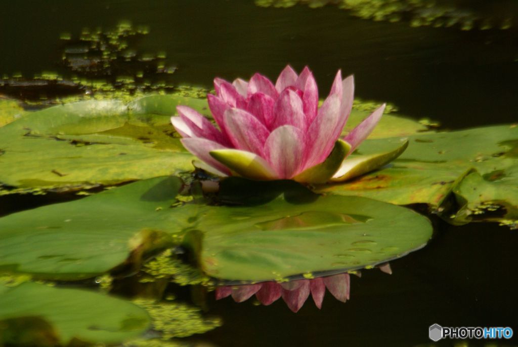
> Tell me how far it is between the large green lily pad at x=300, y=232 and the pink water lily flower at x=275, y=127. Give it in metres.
0.066 metres
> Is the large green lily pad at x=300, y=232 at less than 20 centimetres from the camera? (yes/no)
no
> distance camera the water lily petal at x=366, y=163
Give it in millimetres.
588 millimetres
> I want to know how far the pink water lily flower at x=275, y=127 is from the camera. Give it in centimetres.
56.0 centimetres
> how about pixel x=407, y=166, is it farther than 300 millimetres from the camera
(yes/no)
yes
